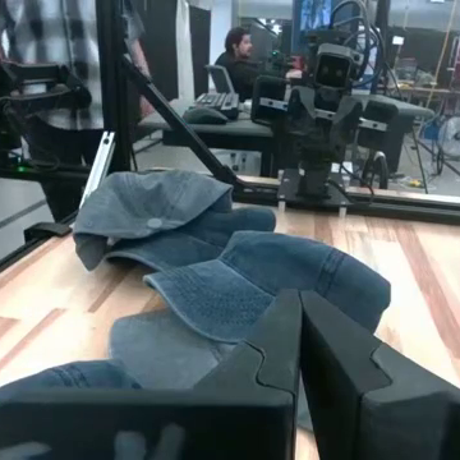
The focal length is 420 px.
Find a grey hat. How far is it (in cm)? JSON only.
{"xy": [170, 357], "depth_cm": 32.2}
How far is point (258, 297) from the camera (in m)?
0.364
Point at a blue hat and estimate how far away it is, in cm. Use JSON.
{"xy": [184, 247], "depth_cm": 51.1}
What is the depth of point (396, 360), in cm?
6.8
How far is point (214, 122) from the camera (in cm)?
114.4
